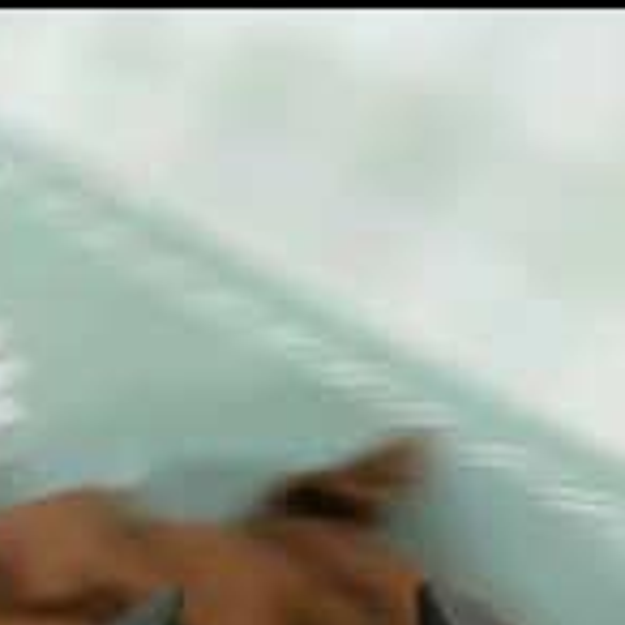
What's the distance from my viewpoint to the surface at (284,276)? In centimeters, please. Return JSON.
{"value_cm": 39.1}
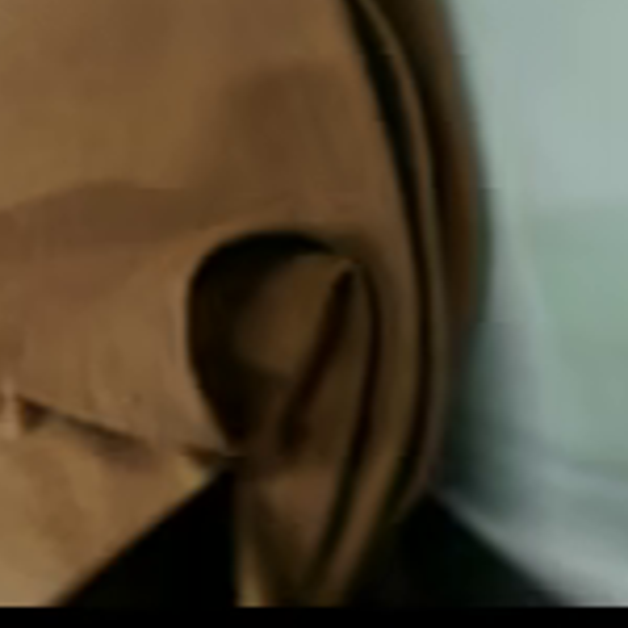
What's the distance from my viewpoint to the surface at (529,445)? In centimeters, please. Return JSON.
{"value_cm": 14.4}
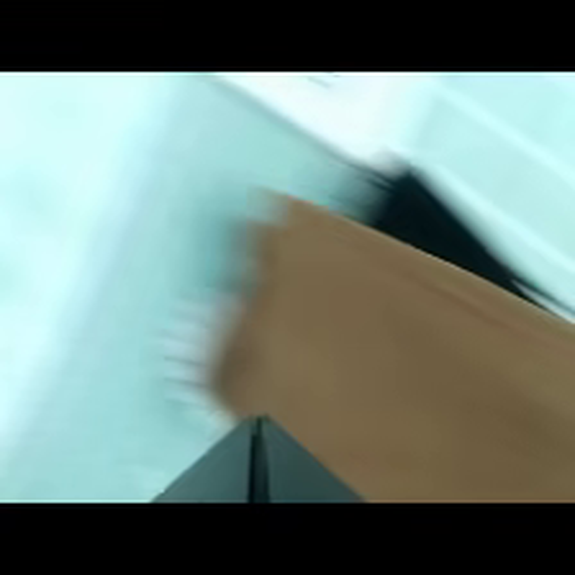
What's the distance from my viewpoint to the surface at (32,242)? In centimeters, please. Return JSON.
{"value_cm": 51.3}
